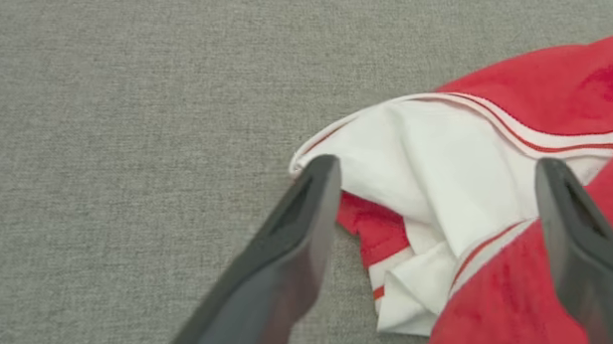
(1) From the spot at 335,83, how far is the spot at 185,203 in inches? Reply in plain English.
Solution: Taking depth into account, the spot at 335,83 and the spot at 185,203 are 3.4 in apart.
(2) Which is nearer in depth, the spot at 128,120 or the spot at 388,298? Reply in plain English.
Solution: Looking at the spot at 128,120 and the spot at 388,298, what sits nearer the lens is the spot at 388,298.
(3) Would the spot at 335,83 be farther from the viewpoint than the spot at 392,239? True or false?
Solution: True
(4) What's the length of the vector from the spot at 128,120 to the spot at 50,192 in inches? Reply in plain English.
Solution: The distance from the spot at 128,120 to the spot at 50,192 is 1.6 in.
(5) How far from the camera would you say the spot at 227,311 is in inches? Reply in plain English.
Solution: The camera sees the spot at 227,311 at a depth of 2.9 in.
